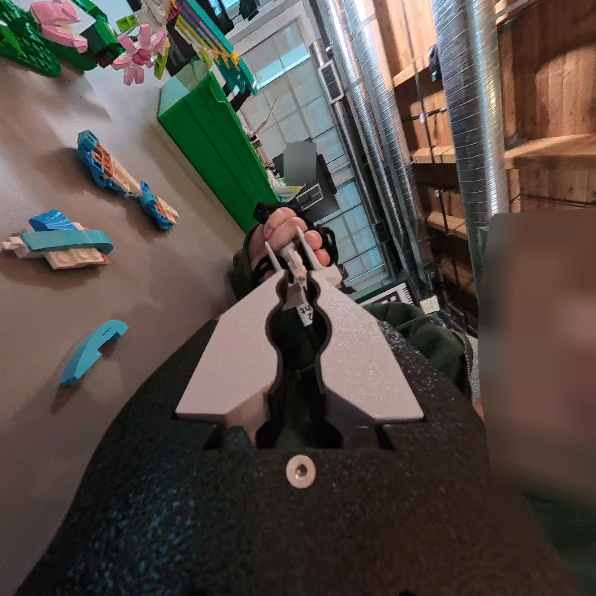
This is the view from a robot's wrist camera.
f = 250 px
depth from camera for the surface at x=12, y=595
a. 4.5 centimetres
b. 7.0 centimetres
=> b.
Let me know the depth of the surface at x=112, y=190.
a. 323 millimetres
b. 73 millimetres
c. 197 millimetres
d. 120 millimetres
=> c.
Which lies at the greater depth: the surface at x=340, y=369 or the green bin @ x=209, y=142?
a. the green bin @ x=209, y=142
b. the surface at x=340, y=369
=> a.
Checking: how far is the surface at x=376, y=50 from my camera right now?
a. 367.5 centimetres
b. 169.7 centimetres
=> a.
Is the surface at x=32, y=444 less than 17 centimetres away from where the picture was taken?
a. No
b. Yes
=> b.
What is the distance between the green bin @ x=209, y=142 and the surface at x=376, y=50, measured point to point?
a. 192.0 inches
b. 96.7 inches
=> a.
